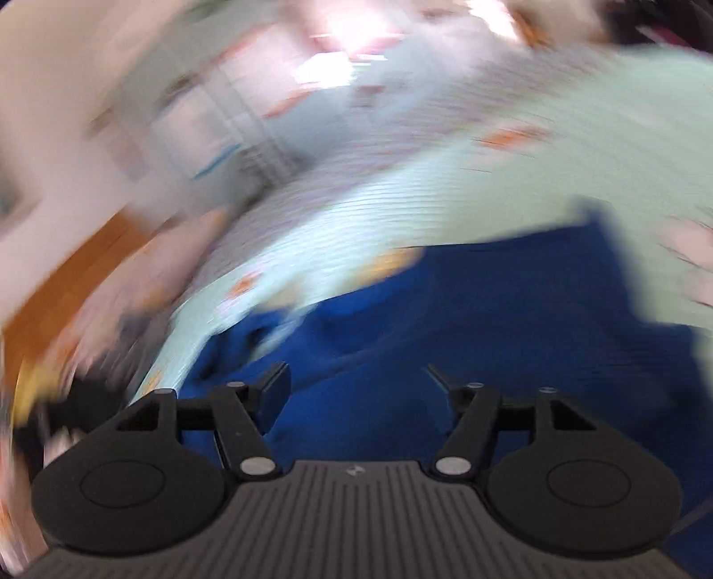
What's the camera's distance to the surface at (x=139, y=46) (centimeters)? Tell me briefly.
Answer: The estimated depth of the surface at (x=139, y=46) from the camera is 157.7 cm.
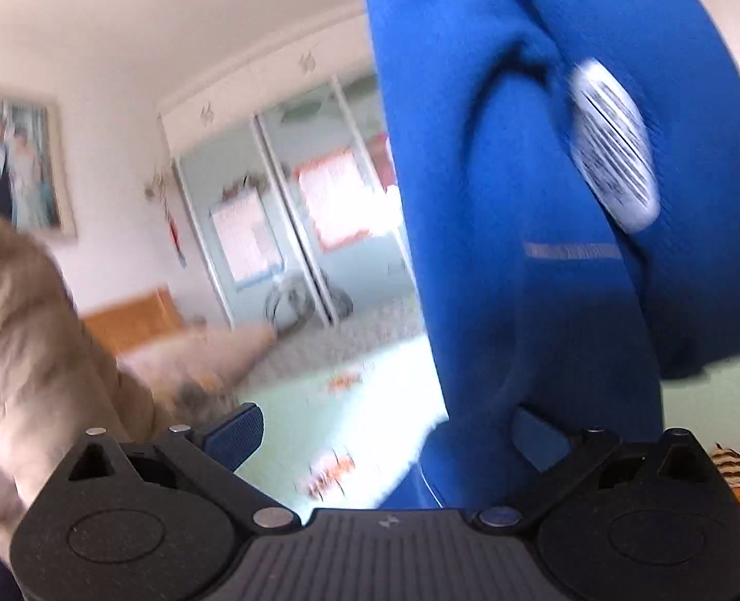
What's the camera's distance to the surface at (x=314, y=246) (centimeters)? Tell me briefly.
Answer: The estimated depth of the surface at (x=314, y=246) from the camera is 263.7 cm.
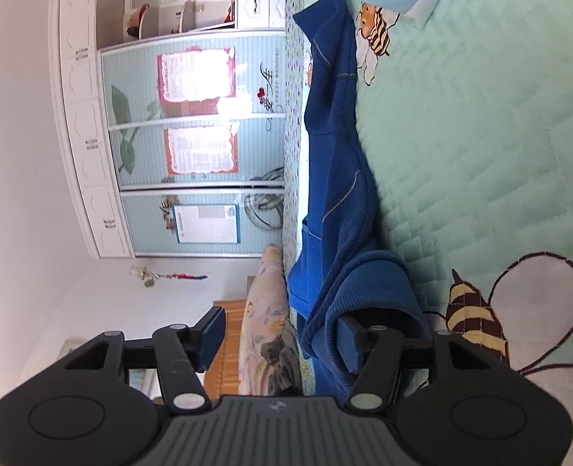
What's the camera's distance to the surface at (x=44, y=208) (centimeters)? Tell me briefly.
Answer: The estimated depth of the surface at (x=44, y=208) from the camera is 200.2 cm.
